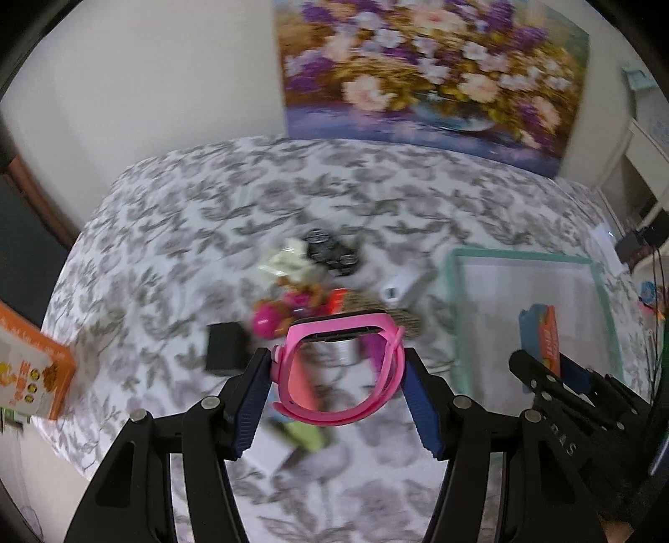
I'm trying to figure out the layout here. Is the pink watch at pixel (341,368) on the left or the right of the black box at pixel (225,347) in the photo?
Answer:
right
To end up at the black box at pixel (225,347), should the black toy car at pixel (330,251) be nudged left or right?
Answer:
left
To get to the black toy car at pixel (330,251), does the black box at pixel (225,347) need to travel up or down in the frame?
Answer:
up
